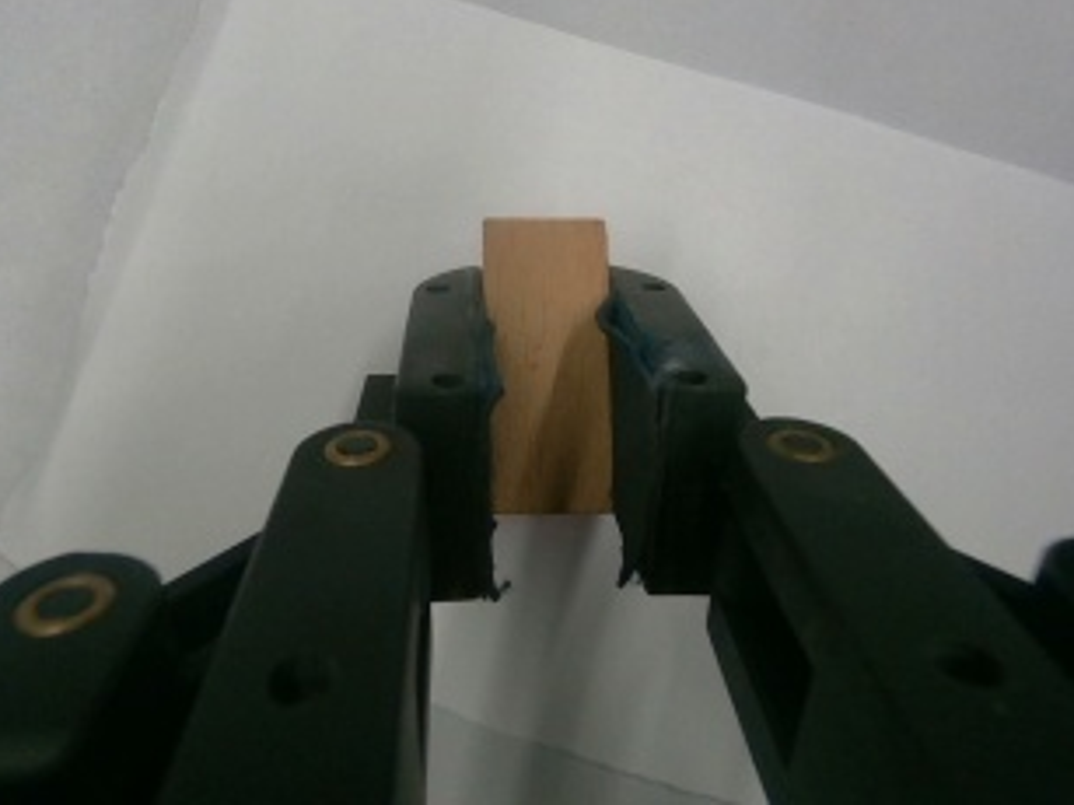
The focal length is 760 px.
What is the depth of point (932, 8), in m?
0.120
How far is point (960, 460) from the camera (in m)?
0.111
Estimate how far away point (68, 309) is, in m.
0.112
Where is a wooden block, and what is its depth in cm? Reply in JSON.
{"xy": [543, 253], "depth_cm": 9.4}
